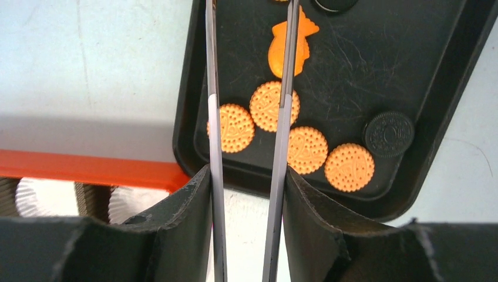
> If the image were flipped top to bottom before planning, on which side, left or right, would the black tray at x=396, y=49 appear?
Right
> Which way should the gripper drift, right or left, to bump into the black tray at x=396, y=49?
Right
